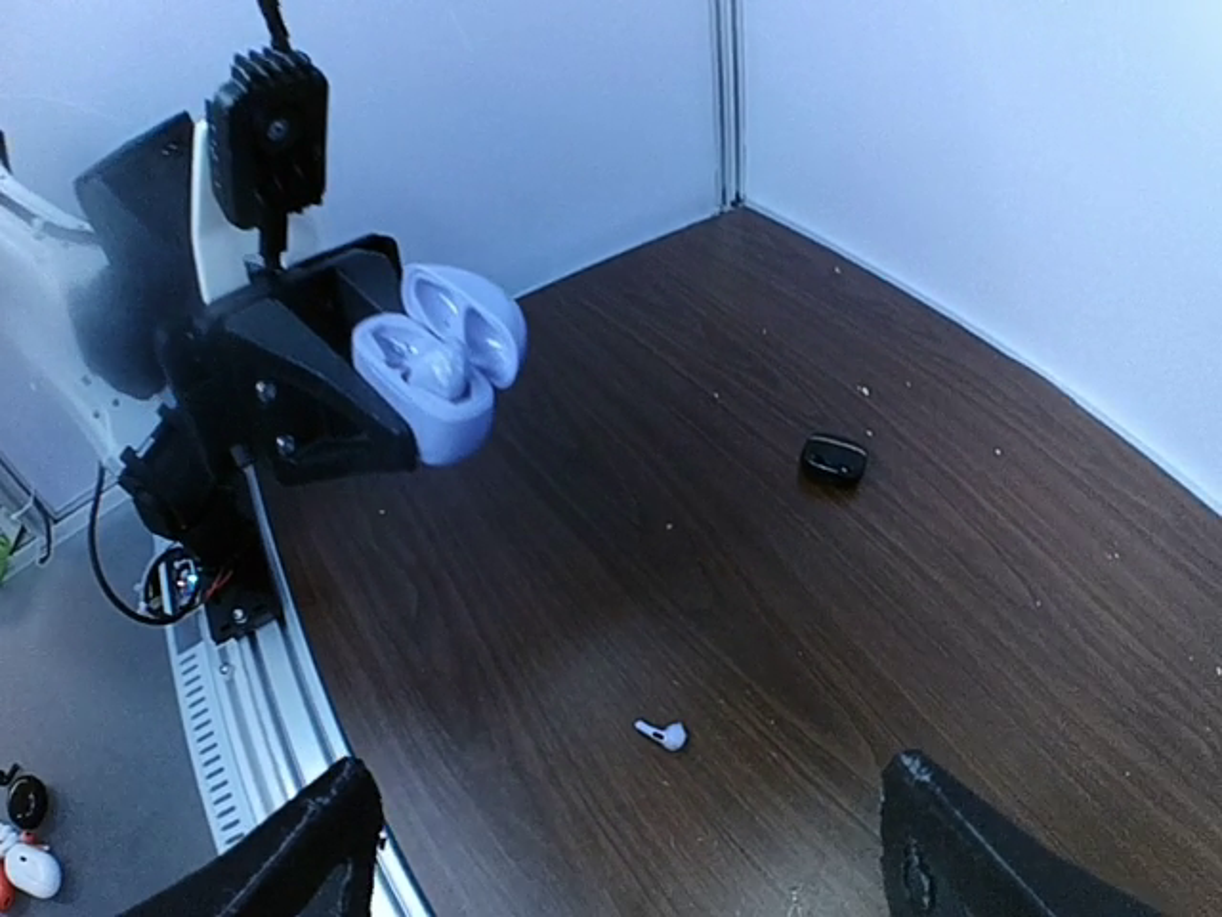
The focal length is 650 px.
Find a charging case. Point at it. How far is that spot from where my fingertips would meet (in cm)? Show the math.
Where the fingertips would meet: pixel (630, 801), depth ~ 9.2 cm
Charging case: pixel (455, 306), depth ~ 16.5 cm
Ahead = object depth - fingertip depth = 16.5 - 9.2 = 7.3 cm
Right of the fingertips ~ -4.5 cm
Down from the fingertips ~ -9.4 cm
Straight-line distance = sqrt(ahead**2 + right**2 + down**2) = sqrt(7.3**2 + (-4.5)**2 + (-9.4)**2) = 12.7 cm
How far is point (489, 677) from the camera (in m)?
0.424
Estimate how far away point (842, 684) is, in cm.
39.6
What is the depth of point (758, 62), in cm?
71.7
